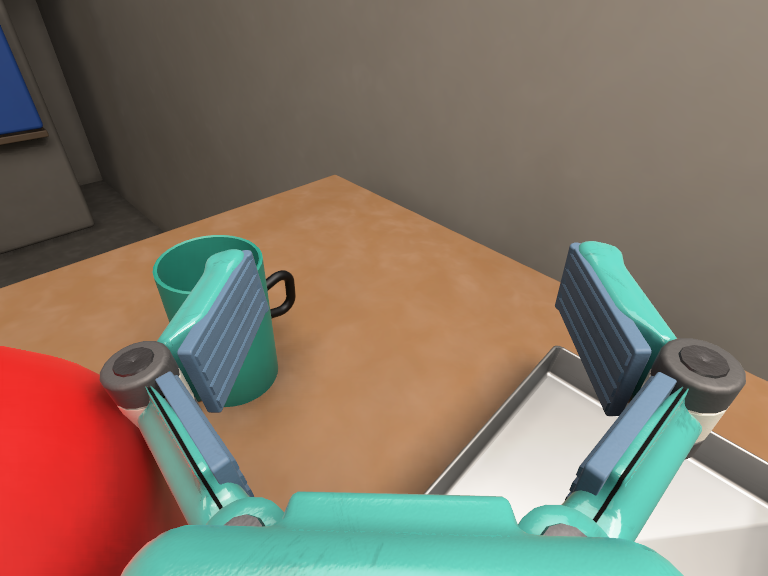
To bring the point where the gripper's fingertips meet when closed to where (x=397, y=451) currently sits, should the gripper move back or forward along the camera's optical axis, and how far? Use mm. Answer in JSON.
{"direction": "forward", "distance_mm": 162}

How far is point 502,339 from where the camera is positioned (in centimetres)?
39.4

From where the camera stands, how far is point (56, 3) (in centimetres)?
165.1

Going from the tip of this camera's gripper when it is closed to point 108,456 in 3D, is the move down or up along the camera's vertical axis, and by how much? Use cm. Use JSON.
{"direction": "down", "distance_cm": 3.8}

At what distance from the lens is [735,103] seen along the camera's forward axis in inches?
16.72

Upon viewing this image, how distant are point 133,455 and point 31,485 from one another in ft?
0.069

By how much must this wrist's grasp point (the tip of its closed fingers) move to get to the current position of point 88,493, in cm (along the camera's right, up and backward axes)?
(-6.2, -4.2, 5.8)

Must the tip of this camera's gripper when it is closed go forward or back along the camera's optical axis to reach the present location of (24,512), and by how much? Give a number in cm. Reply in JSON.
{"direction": "back", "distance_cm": 6.7}

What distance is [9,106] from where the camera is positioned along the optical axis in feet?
4.798

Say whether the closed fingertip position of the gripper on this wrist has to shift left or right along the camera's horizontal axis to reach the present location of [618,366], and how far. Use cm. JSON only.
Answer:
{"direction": "right", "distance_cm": 4.6}

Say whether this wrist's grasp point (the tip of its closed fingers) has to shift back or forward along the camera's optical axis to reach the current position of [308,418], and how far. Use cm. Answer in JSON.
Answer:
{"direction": "forward", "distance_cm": 17.9}

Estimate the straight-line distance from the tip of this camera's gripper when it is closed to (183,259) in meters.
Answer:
0.220

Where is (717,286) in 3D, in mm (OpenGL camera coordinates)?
(399, 2, -503)

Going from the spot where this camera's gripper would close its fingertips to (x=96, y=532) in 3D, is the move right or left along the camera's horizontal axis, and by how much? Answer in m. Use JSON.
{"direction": "left", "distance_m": 0.060}

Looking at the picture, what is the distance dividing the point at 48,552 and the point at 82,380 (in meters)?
0.038

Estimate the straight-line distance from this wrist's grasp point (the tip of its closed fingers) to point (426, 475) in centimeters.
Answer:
20.0

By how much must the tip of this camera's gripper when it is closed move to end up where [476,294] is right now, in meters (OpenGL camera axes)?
(0.090, -0.011, -0.310)

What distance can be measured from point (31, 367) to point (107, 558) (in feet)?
0.136

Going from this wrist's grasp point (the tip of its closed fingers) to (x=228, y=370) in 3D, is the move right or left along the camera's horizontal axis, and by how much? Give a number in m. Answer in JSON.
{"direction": "left", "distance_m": 0.051}

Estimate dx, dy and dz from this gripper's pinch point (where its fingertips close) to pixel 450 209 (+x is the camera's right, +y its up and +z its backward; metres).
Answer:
(0.108, 0.133, -0.596)
